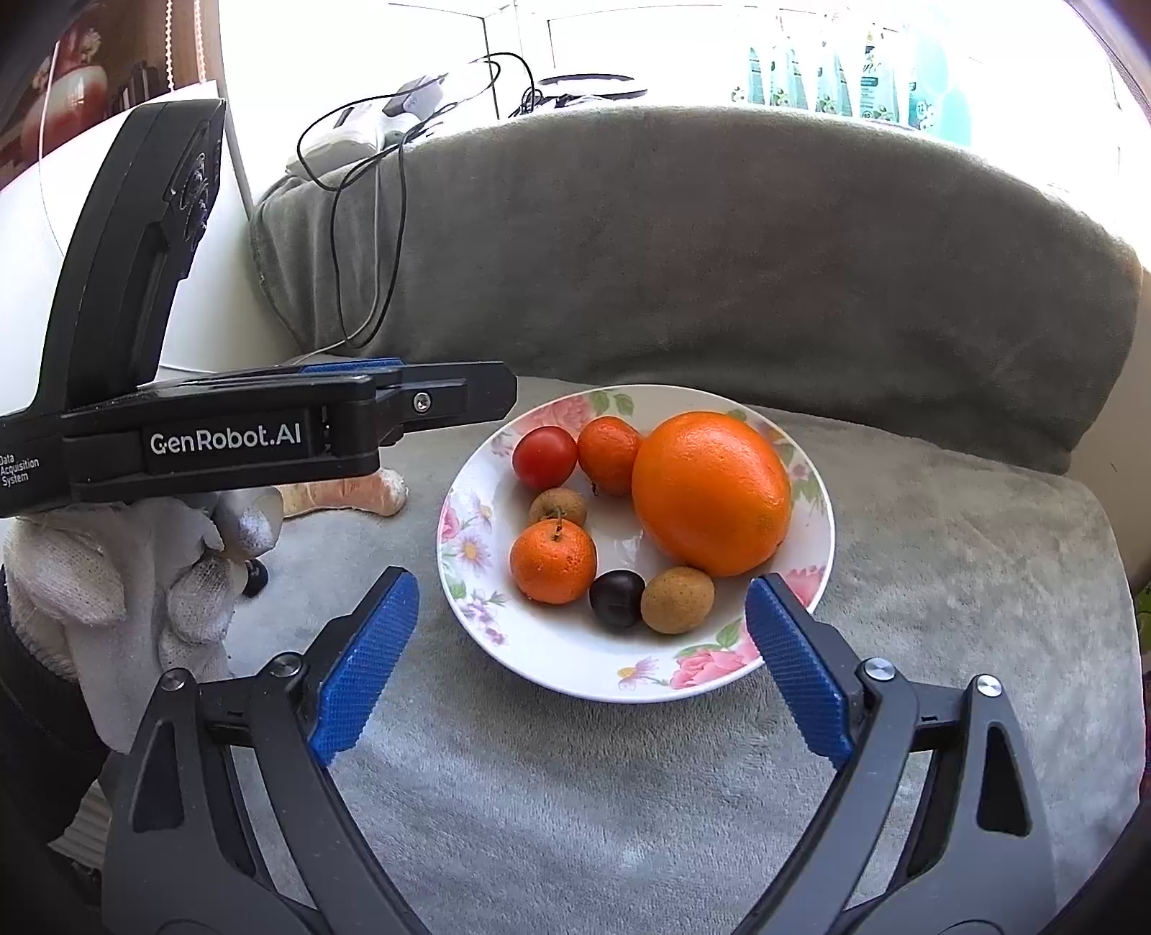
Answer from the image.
Estimate depth: the dark plum. Measure in inches. Answer in JSON.
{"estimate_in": 6.8}
Estimate how far from the lens the red tomato is. Measure in inches. Answer in JSON.
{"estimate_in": 8.4}
Is the red tomato more than 3 in wide, edge to edge? Answer in JSON.
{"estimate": false}
How far does the camera sit from the floral plate? Measure in inches. Answer in JSON.
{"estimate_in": 5.9}
What's the dark plum's width? Measure in inches. Answer in JSON.
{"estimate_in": 0.8}
Estimate the real-world distance between the peeled mandarin at pixel [346, 493] and the dark plum at pixel [617, 599]. Measure in inches. Answer in JSON.
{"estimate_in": 7.3}
